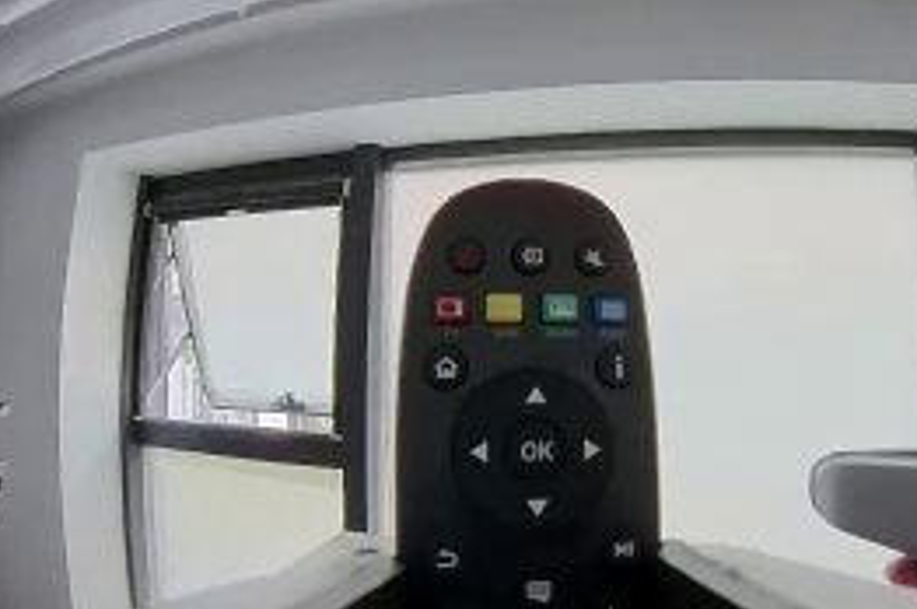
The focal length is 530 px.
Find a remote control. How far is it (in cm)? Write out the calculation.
Location: (523, 425)
Opposite edges: (397, 511), (656, 511)
Apparent size = 656 − 397 = 259 px
True size ≈ 5.1 cm
Distance = focal length × true size ÷ apparent size = 530 × 5.1 ÷ 259 = 10.4 cm
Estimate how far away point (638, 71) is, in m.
1.114
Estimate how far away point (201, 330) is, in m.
1.737
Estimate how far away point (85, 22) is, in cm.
101.9
